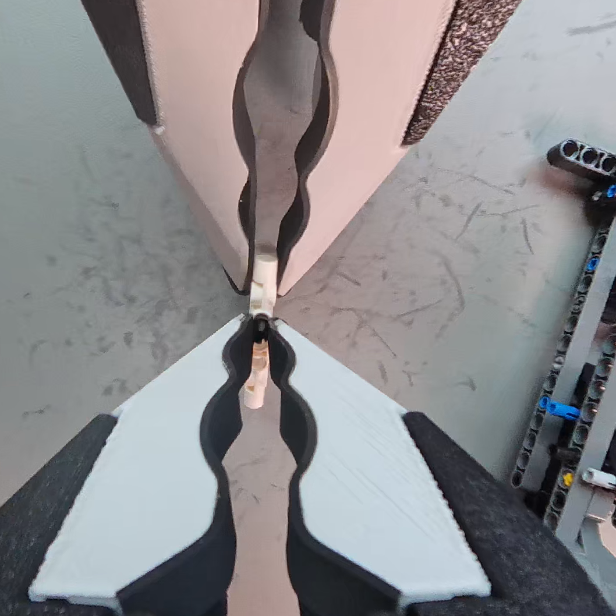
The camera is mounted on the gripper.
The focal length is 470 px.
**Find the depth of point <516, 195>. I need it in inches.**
7.8 inches

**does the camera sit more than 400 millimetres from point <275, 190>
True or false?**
false

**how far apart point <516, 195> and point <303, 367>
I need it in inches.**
5.2 inches

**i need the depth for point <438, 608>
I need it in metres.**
0.059 metres

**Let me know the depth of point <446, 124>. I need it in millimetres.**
193 millimetres

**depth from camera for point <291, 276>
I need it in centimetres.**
15.4 centimetres

